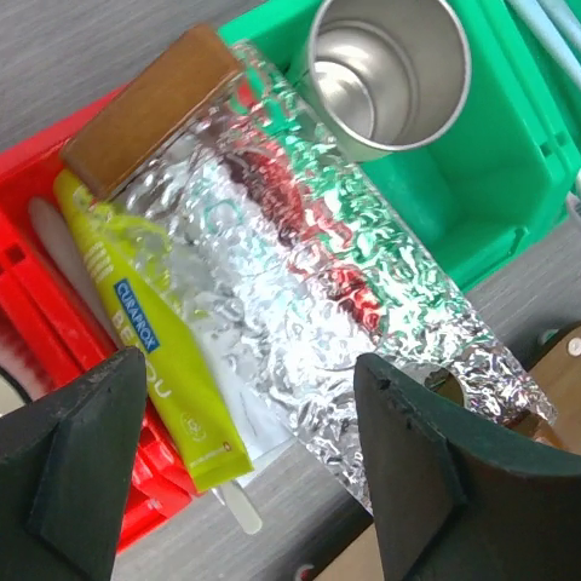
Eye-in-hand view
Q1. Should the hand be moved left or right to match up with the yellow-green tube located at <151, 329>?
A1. Left.

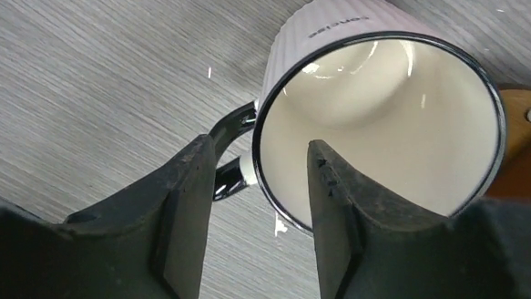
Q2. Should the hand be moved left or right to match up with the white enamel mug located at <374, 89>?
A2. Right.

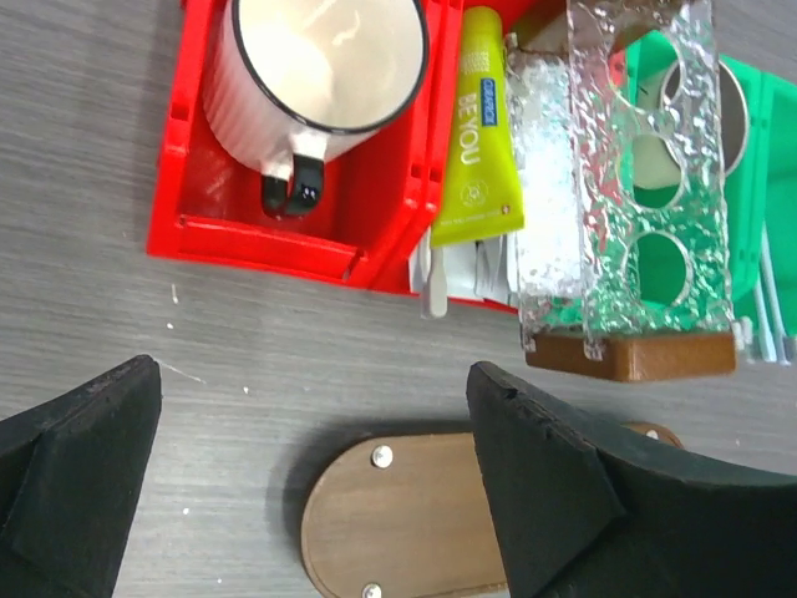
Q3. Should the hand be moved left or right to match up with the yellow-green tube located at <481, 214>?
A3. Right.

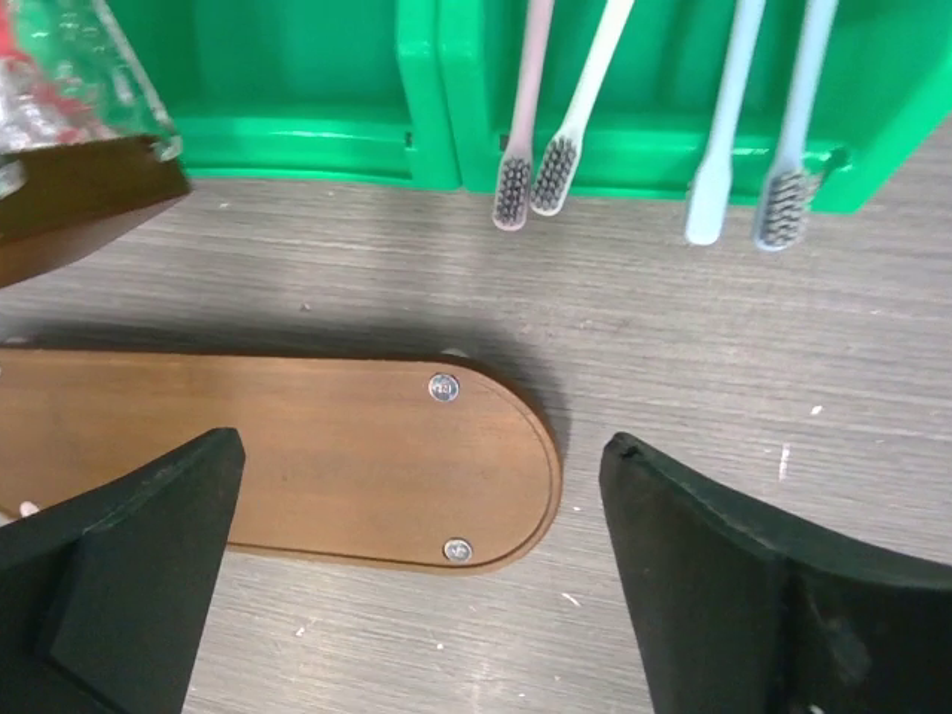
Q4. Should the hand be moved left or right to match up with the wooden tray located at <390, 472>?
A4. Left.

